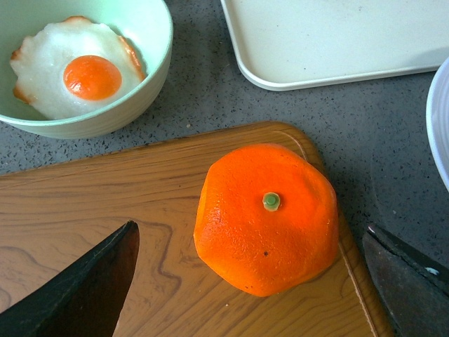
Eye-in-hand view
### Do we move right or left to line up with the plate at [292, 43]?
Right, no doubt.

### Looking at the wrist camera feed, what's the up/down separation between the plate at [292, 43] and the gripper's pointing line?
I'd say 45 mm up.

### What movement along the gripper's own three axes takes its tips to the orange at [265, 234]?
About 8 mm right, 9 mm down and 8 mm forward.

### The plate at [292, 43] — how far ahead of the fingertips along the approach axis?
Estimated 190 mm.

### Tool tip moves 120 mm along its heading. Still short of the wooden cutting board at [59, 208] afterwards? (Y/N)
N

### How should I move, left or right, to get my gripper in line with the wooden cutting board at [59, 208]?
Left, I think.

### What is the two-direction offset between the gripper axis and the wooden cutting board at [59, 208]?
The alignment correction needed for the wooden cutting board at [59, 208] in the gripper's frame is 109 mm left and 34 mm down.

